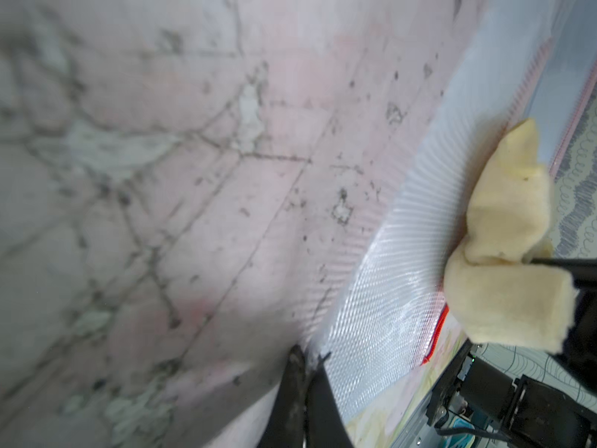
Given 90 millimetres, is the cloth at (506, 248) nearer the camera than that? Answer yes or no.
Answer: No.
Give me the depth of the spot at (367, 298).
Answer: 118 millimetres.
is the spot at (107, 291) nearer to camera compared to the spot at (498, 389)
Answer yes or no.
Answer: Yes.
